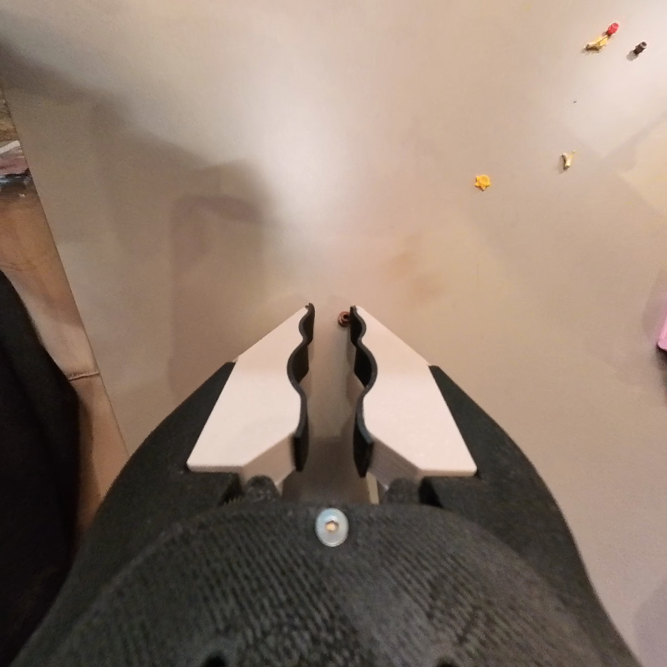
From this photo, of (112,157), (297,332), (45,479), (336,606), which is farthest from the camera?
(112,157)

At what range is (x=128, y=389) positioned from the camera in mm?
141

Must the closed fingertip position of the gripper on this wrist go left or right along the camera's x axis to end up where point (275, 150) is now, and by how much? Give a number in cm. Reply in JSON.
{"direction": "left", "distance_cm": 3.6}

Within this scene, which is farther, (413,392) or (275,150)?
(275,150)

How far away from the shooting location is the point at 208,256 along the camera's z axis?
15.8cm

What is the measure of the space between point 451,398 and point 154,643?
76 mm

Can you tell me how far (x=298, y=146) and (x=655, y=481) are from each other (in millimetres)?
295

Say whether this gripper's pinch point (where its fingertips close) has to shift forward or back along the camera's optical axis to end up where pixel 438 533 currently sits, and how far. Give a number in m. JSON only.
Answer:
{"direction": "back", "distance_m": 0.104}

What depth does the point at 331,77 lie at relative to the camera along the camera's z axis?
18.9 centimetres

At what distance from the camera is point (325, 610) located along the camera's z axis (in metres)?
0.04

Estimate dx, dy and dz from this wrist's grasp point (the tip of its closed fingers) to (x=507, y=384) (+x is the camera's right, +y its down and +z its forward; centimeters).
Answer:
(10.3, 4.4, 1.2)

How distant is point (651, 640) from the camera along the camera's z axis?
14.8 cm

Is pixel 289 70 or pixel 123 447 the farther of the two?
pixel 289 70

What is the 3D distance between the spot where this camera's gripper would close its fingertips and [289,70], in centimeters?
16.7

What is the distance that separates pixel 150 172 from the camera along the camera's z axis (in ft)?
0.53

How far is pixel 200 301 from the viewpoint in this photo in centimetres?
15.3

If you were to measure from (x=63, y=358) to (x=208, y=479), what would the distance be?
170 millimetres

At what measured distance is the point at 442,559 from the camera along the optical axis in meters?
0.05

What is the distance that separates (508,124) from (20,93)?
30.8 cm

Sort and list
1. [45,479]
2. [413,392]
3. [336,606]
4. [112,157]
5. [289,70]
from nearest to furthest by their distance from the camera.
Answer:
[336,606]
[413,392]
[45,479]
[112,157]
[289,70]

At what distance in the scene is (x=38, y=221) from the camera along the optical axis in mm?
190

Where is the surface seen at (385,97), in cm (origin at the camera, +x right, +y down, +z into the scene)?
(3.6, -16.2, 19.2)

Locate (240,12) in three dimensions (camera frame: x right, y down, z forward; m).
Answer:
(-0.063, -0.218, 0.190)

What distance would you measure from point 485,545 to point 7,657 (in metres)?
0.19

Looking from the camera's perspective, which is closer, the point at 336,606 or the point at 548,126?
the point at 336,606

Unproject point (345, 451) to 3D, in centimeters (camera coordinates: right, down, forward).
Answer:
(0.7, 6.2, 14.8)

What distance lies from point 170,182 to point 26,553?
19.1cm
